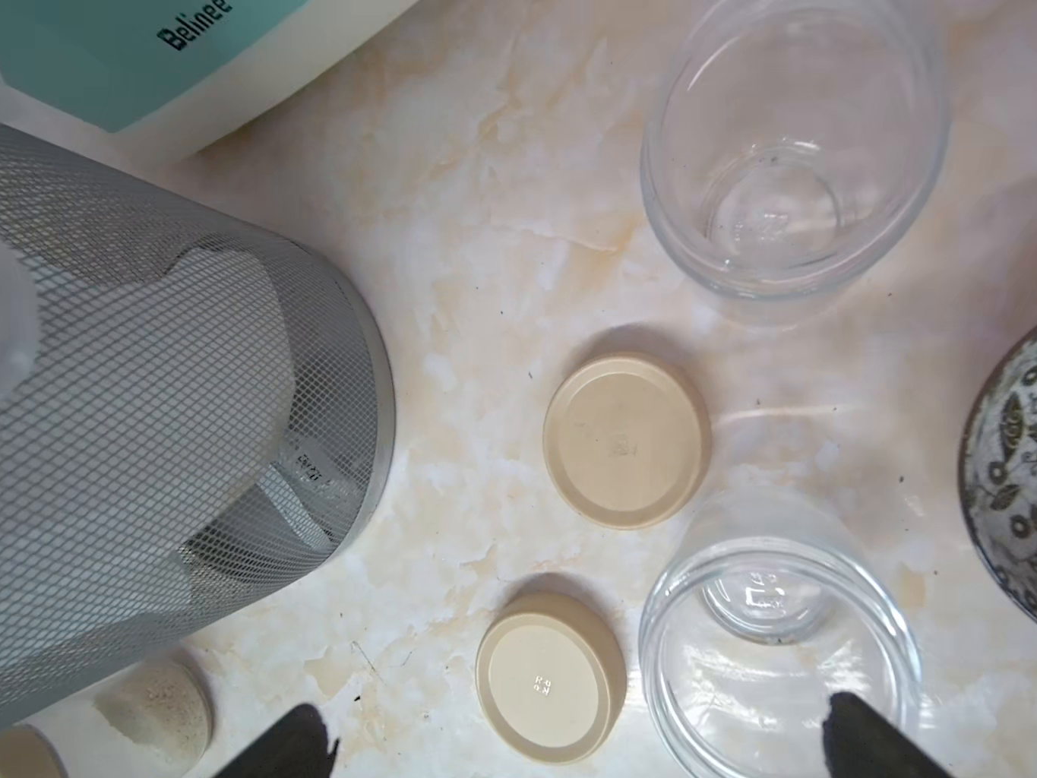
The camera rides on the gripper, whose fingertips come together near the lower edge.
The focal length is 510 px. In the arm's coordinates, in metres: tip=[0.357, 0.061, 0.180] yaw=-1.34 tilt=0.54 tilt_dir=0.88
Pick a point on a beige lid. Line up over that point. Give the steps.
Beige lid: pixel (627, 428)
Going straight down, the gripper lands at: (696, 530)
Gap right in the picture ≈ -0.032 m
Gap up in the picture ≈ 0.049 m
Picture right, in the arm's axes = (cos(yaw), sin(yaw)) = (cos(-1.34), sin(-1.34)) = (0.229, -0.973)
Picture up, in the arm's axes = (-sin(yaw), cos(yaw)) = (0.973, 0.229)
Move = gap right × picture right + gap up × picture up = -0.032 × (0.229, -0.973) + 0.049 × (0.973, 0.229) = (0.040, 0.042) m
New position = tip + move = (0.357, 0.061) + (0.040, 0.042) = (0.397, 0.103) m
Length of the move = √(0.040² + 0.042²) = 0.058 m
Lined up before moving (within 0.02 m)? 0.058 ≥ 0.02, so no
